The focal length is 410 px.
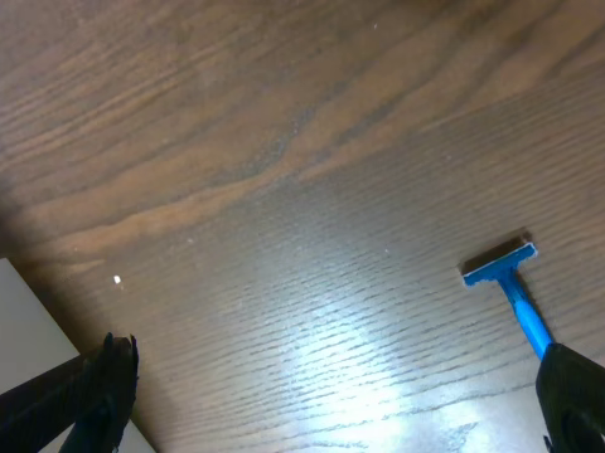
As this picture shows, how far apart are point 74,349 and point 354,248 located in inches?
8.30

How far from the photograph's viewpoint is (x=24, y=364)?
0.863 feet

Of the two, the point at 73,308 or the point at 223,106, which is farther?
the point at 73,308

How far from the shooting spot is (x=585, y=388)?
2.91 inches

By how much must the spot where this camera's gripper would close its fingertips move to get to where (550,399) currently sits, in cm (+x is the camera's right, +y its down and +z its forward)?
(4.8, 0.4, -0.8)

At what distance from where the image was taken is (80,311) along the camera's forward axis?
0.958 ft

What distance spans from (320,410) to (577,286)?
17.5cm

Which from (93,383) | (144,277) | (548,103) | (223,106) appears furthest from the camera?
(144,277)

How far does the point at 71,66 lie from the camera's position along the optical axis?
0.832 ft

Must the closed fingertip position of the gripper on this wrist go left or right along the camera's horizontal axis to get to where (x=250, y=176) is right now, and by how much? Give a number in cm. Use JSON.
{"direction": "left", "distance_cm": 3.8}

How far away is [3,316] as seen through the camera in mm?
269

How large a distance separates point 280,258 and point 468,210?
0.373 feet

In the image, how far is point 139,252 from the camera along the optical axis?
272mm

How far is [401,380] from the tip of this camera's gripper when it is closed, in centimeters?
17.9

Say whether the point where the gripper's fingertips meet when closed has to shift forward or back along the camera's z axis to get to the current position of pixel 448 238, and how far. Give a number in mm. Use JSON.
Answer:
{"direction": "forward", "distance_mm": 133}

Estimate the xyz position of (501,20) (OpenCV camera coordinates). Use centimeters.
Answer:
(10.1, -10.4, 19.8)

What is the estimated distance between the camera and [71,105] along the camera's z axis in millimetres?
259

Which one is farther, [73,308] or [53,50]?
[73,308]

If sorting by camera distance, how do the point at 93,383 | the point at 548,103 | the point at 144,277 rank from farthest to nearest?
the point at 144,277
the point at 548,103
the point at 93,383

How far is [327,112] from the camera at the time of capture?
0.745ft

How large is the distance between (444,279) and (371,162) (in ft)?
0.26

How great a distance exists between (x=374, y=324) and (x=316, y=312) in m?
0.04

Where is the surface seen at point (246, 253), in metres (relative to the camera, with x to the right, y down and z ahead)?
(-0.034, 0.017, 0.256)

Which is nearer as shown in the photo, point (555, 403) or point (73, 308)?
point (555, 403)

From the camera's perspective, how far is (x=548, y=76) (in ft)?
0.65

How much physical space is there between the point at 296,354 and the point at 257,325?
31 mm

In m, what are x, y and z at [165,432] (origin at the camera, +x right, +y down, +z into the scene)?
(-0.097, 0.148, 0.300)
